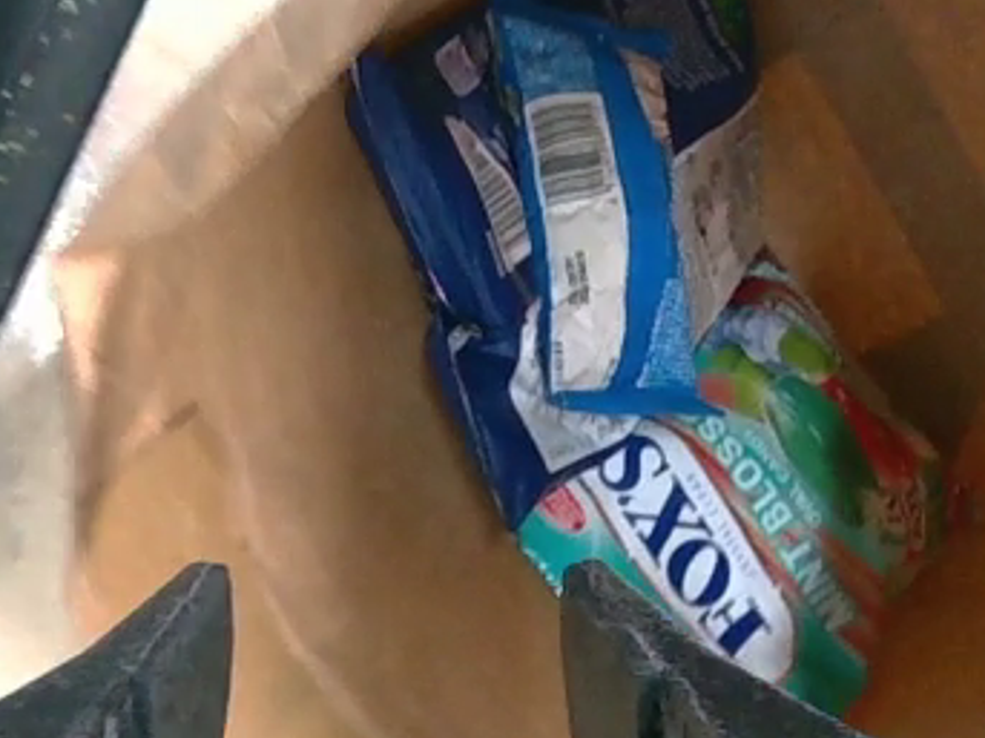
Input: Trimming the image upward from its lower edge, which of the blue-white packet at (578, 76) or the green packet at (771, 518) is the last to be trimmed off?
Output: the blue-white packet
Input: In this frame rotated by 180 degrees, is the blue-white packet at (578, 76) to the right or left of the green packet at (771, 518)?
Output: right
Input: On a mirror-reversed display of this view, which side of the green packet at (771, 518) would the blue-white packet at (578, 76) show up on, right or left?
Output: right
